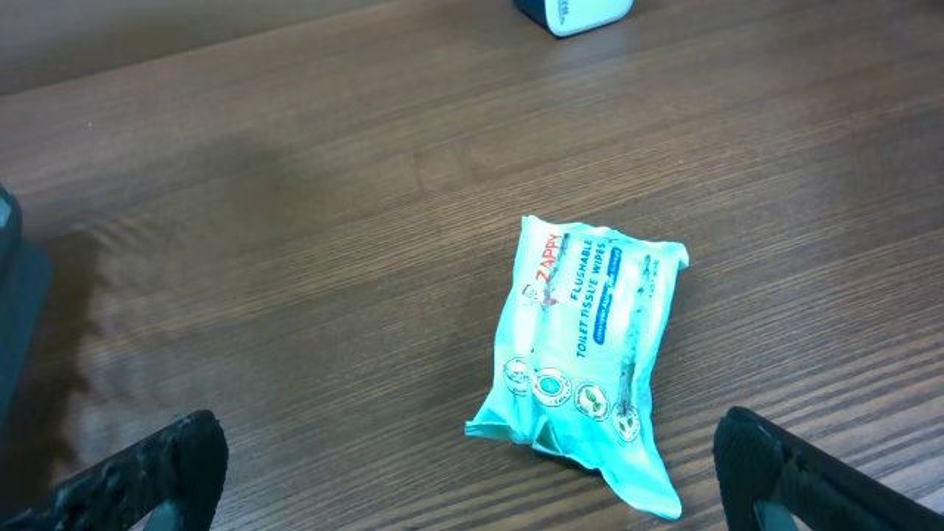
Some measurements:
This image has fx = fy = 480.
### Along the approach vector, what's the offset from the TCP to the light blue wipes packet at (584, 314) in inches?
~3.6 inches

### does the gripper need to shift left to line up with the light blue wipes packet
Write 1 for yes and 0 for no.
0

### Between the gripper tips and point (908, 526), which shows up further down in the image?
point (908, 526)

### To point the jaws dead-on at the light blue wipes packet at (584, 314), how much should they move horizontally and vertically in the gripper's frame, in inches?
right by 1.8 inches, then down by 1.1 inches

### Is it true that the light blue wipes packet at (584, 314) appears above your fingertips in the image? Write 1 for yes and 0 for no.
1

